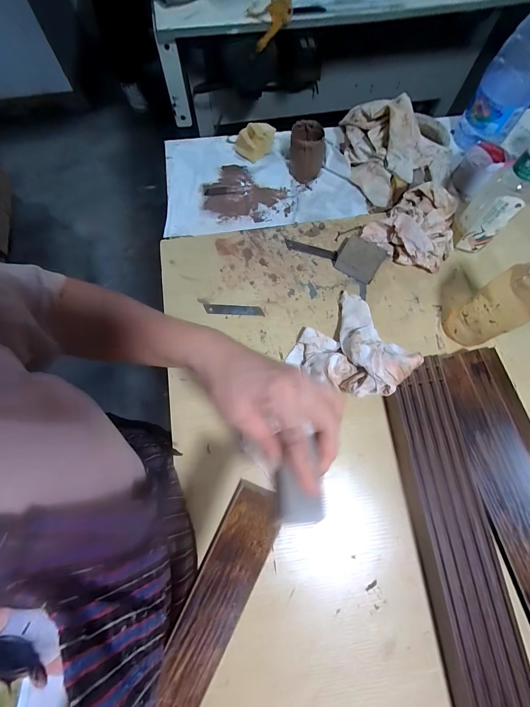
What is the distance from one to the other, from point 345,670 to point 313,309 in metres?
0.48

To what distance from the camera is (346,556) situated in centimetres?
41.6

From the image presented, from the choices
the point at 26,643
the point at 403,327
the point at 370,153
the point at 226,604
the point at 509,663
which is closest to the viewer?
the point at 26,643

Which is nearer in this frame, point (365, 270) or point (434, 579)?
point (434, 579)

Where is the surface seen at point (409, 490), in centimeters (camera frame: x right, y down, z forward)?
(19.7, 18.6, 42.5)

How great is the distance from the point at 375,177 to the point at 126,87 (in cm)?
197.3

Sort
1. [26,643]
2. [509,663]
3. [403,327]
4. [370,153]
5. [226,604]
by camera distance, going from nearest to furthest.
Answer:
[26,643] → [226,604] → [509,663] → [403,327] → [370,153]

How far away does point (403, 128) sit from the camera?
530 millimetres

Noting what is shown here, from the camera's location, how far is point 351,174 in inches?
23.98

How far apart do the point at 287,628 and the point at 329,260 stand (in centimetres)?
54.6

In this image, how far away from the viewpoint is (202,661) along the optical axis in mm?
245

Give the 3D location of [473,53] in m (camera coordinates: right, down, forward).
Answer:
(0.828, -1.189, 1.239)

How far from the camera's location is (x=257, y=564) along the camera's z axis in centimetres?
25.3

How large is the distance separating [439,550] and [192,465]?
1.113 feet

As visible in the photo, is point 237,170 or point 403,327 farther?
point 237,170

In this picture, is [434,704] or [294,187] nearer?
[434,704]

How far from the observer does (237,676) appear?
37.8 centimetres

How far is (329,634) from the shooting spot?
39.0 cm

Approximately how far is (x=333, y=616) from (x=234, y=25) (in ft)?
3.73

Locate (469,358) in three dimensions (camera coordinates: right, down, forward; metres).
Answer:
(0.310, 0.008, 0.475)

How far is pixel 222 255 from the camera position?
55.9 centimetres

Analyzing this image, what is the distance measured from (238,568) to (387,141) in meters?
0.68

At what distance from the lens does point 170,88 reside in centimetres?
86.8
